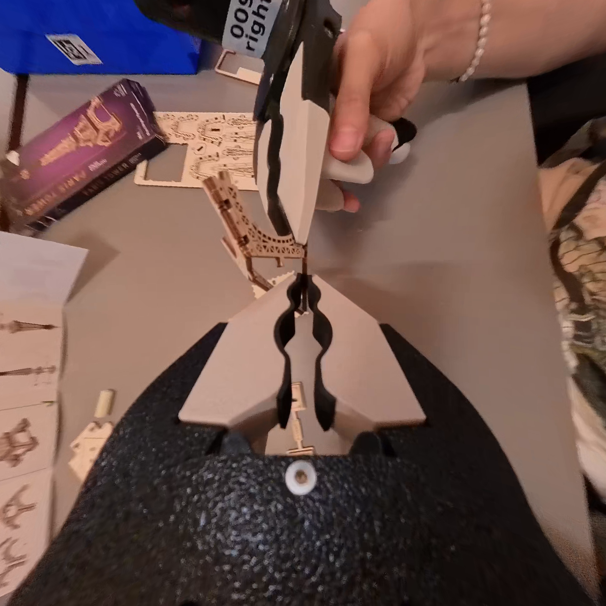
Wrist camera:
**Which lies at a shorter distance from the camera: the grey table near (426, 262) or the punched wooden sheet near (203, 147)?**
The closer one is the grey table.

**Which lies at a shorter distance from the camera: pixel (383, 573) or the instruction sheet near (29, 328)?**
The closer one is pixel (383, 573).

**Which lies at a shorter distance from the camera: the purple box near (81, 154) or pixel (323, 441)?**
The closer one is pixel (323, 441).

**Which lies at a shorter distance from the camera: the blue bin near (98, 32) or pixel (303, 2)?**
The closer one is pixel (303, 2).

**How far away does pixel (442, 225) sit from the point where this was shot? (Unit: centimeters) A rough figure will do.**
The depth is 25 centimetres.

**In terms of depth, which comes first from the camera: pixel (159, 100) or pixel (298, 401)?**
The nearer one is pixel (298, 401).

